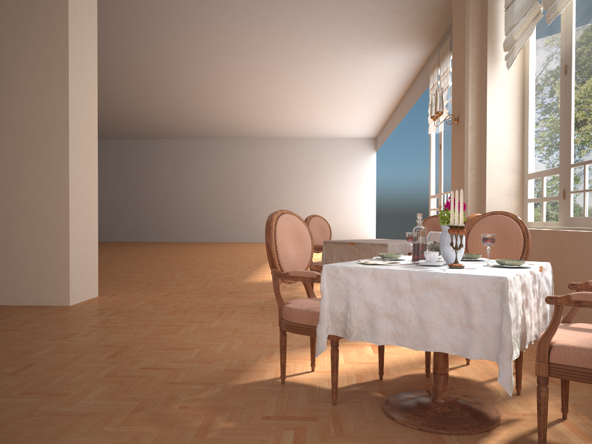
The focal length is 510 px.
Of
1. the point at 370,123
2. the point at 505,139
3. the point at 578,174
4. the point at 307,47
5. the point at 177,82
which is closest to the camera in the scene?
the point at 578,174

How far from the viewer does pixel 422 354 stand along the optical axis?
10.9ft

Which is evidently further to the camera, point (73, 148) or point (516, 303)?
point (73, 148)

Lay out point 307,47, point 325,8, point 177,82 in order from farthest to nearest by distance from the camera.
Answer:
point 177,82
point 307,47
point 325,8

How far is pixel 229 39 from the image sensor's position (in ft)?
29.1

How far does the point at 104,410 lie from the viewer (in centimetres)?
235

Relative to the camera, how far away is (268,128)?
1758 centimetres

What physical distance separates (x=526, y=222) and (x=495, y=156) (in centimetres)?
70

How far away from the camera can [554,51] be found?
432cm

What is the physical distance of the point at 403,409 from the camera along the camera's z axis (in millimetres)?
2293

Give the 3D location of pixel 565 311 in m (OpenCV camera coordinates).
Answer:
(1.98, 0.61, 3.78)

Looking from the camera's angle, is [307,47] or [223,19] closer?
[223,19]

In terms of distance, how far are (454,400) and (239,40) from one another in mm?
7942

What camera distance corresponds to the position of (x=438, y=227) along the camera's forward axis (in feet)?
17.7

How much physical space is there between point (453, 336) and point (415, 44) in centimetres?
826

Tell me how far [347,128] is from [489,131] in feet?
41.7

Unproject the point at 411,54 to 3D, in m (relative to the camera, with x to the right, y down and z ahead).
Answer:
(2.18, -3.28, 9.65)

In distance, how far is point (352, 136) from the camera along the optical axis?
19112 millimetres

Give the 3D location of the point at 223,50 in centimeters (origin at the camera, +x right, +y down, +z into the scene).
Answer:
(-134, -329, 948)

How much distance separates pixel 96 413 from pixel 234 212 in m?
17.6

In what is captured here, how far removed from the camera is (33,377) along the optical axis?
2.82 metres

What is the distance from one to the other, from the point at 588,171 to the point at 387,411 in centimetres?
259

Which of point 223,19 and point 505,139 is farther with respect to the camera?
point 223,19
